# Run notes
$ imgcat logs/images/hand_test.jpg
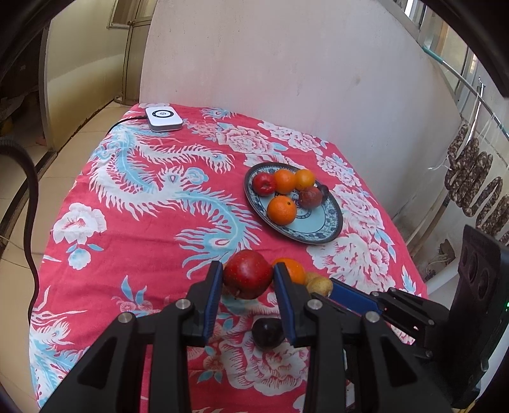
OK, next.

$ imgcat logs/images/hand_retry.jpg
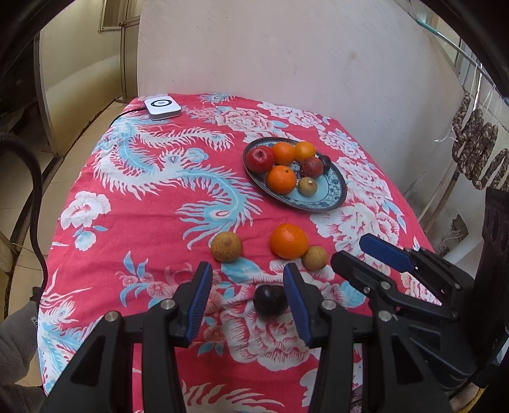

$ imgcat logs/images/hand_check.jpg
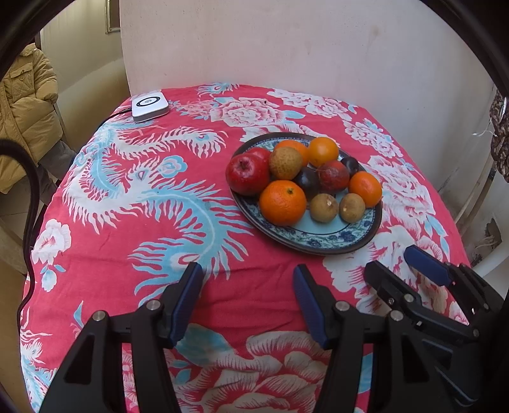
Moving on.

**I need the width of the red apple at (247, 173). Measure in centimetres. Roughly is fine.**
Maybe 3 cm.

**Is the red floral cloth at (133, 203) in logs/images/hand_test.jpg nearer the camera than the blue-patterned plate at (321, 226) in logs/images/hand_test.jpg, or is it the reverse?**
The red floral cloth, I think.

